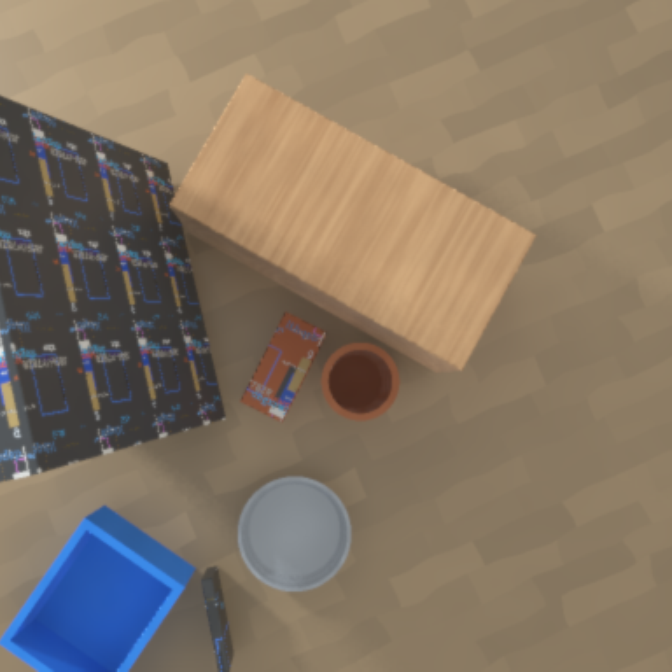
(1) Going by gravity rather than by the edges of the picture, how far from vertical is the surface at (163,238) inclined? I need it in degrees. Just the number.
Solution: 19
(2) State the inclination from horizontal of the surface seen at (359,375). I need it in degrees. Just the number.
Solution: 0
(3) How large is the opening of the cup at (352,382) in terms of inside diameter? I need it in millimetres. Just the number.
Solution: 38
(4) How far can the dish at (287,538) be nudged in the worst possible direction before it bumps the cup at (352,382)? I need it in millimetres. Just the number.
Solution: 45
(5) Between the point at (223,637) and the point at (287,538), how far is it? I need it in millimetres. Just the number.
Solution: 70
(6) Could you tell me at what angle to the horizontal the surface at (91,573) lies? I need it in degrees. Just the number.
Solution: 0
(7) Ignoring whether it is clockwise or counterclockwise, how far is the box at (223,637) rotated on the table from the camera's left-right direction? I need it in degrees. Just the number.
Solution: 79
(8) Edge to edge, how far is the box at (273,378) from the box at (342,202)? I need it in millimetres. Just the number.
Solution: 13
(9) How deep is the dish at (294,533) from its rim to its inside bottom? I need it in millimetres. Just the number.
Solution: 12
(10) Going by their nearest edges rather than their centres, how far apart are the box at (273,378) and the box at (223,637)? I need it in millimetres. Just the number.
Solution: 100
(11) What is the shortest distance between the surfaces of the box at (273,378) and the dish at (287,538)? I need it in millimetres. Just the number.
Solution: 34
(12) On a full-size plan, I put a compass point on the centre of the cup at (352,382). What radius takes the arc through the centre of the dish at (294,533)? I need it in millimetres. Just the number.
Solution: 102
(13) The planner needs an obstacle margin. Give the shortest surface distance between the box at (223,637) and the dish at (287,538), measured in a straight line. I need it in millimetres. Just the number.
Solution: 19
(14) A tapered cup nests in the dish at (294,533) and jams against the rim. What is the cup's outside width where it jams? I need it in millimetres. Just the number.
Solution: 66
